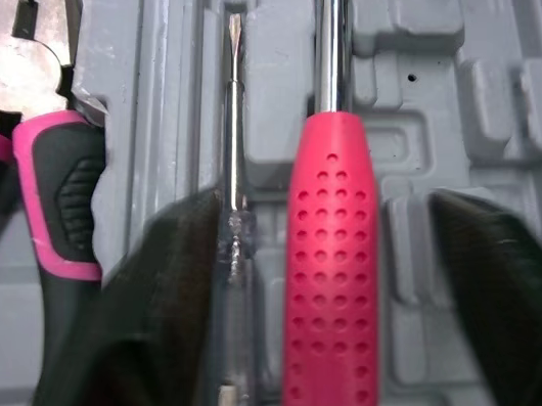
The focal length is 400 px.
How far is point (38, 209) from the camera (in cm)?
10.0
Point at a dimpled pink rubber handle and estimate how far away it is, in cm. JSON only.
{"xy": [330, 316], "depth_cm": 8.6}
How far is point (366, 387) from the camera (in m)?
0.083
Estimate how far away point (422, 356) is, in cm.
10.8
